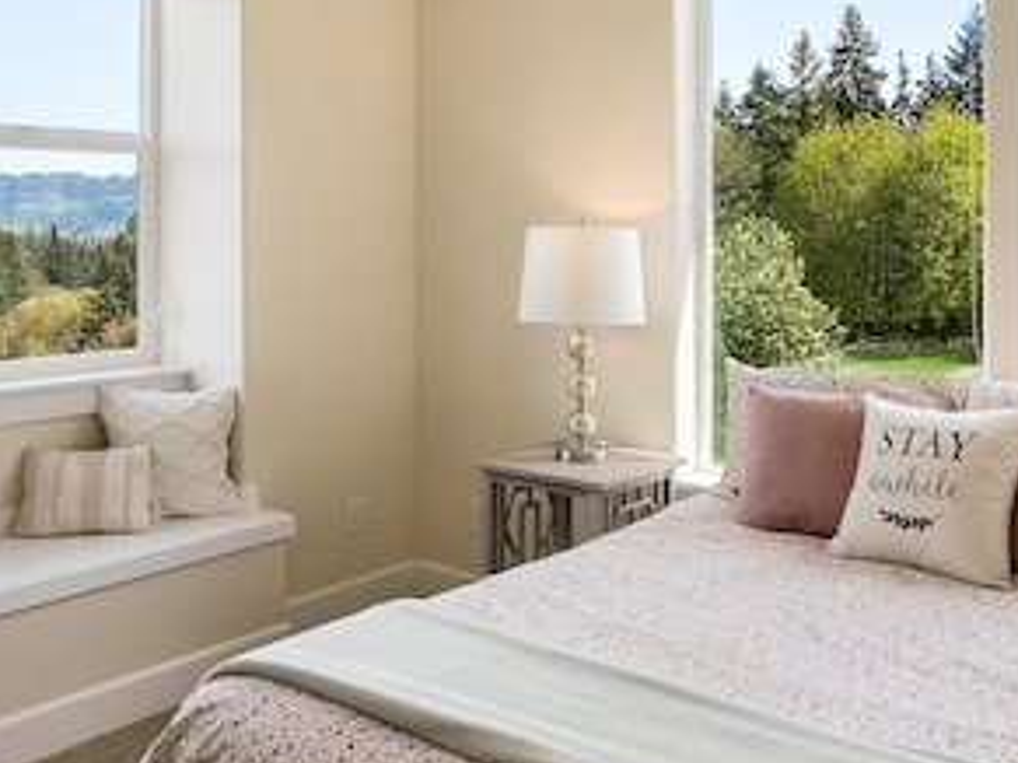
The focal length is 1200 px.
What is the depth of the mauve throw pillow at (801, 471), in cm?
277.7
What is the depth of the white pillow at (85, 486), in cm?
341.8
